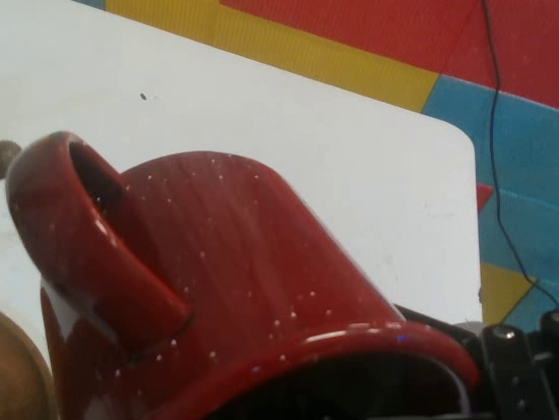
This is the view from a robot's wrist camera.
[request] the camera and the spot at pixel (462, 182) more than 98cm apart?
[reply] No.
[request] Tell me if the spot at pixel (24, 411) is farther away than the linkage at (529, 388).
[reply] Yes.
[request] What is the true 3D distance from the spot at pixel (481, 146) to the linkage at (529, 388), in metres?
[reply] Around 0.772m.
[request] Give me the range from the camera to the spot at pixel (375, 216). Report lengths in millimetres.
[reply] 430mm, roughly.
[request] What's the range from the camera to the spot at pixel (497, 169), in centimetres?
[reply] About 85.8cm from the camera.
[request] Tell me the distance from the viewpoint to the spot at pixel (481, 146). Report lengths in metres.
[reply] Roughly 0.839m.
